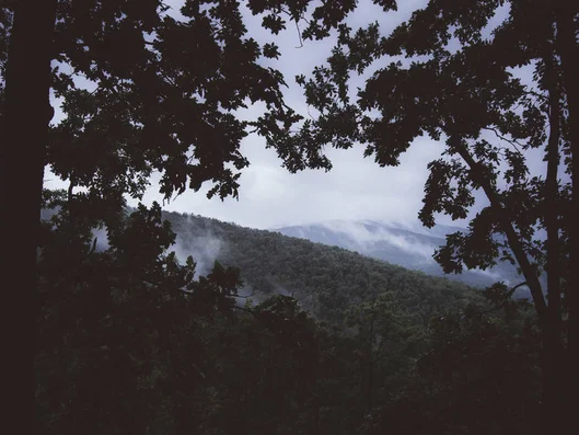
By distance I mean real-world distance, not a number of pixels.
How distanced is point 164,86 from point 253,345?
10.6ft

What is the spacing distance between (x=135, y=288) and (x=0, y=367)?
134cm

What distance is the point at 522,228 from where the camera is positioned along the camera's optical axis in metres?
7.54

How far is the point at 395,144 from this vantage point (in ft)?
24.9

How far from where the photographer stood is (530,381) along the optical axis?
28.8ft

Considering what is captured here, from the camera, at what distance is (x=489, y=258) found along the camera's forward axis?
7.98 meters

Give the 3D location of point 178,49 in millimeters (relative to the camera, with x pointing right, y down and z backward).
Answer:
(-1198, -1819, -3836)

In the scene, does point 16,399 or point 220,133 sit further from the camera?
point 220,133

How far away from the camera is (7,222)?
2995 mm

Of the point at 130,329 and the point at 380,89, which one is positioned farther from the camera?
the point at 380,89

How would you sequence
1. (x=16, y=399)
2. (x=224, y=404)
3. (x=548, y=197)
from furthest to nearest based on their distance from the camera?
(x=224, y=404) → (x=548, y=197) → (x=16, y=399)

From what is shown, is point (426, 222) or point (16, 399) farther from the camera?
point (426, 222)

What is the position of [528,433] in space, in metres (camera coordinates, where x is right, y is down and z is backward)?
(7.63, 6.89, -10.99)

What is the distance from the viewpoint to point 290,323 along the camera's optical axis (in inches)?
163

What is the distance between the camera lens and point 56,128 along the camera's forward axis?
470 cm

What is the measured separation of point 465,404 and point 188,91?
11.2 m

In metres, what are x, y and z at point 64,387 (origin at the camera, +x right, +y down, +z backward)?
(-2.90, 2.18, -4.59)

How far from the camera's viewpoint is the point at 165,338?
3.93 metres

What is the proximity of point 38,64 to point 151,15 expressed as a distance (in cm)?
127

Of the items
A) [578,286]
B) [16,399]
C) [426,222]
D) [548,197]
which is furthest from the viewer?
[426,222]

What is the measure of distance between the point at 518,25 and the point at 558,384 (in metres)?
5.99

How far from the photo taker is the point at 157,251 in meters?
4.02

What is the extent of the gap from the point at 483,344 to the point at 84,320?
854cm
